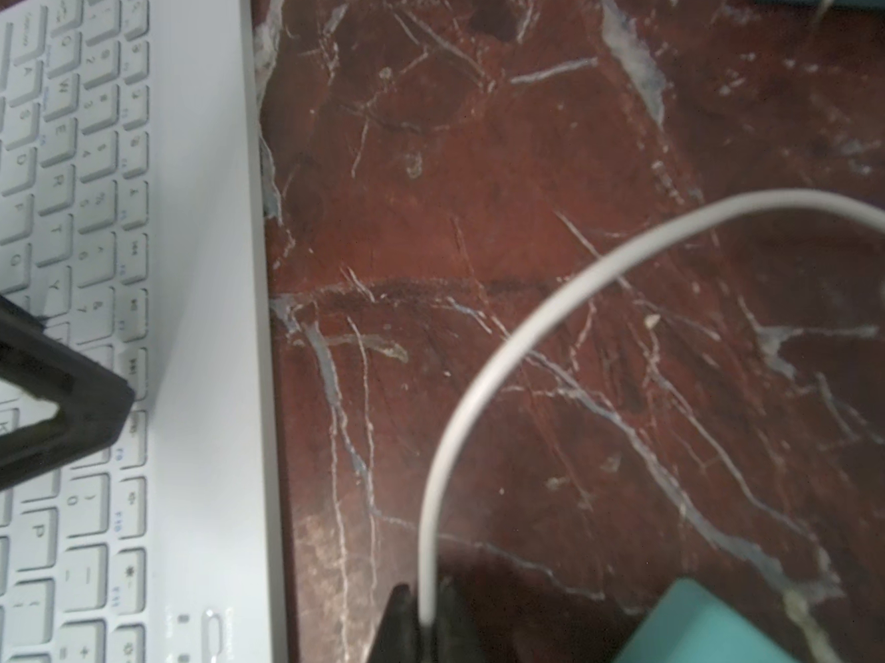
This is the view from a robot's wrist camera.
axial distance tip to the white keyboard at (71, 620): 1.1 cm.
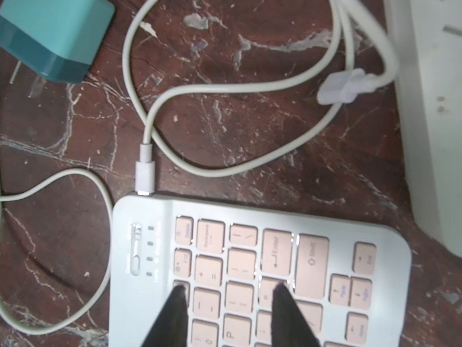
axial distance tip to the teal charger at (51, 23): 7.8 cm.
